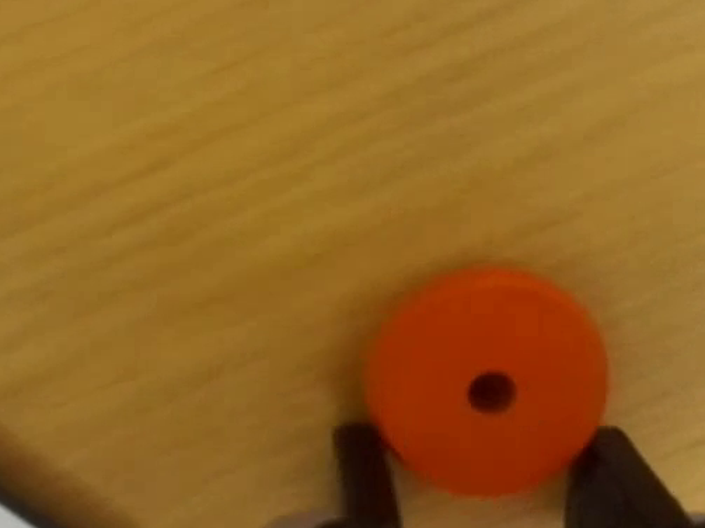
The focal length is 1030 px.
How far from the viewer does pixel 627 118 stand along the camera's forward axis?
0.162 metres

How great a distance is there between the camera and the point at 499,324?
0.520ft

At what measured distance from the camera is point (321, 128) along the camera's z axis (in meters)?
0.158

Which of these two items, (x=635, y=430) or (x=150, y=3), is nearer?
(x=150, y=3)

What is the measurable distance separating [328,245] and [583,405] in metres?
0.047

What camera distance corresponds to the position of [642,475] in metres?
0.148

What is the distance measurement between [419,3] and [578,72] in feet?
0.086

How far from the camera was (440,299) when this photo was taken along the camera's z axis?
15.7 cm

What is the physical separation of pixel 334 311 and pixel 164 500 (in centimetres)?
4.3

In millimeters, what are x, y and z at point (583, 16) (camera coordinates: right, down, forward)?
(34, -36, 158)

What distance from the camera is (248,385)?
0.166 metres

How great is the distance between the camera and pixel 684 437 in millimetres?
176

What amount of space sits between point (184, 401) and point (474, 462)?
0.048 m

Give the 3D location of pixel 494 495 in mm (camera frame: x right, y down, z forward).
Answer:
(22, 37, 163)

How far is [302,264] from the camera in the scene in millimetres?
162

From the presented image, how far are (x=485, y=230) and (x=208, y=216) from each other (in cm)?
4.4

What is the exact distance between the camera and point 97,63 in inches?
5.98

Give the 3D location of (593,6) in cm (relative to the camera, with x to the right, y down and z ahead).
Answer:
(3.5, -3.8, 15.8)
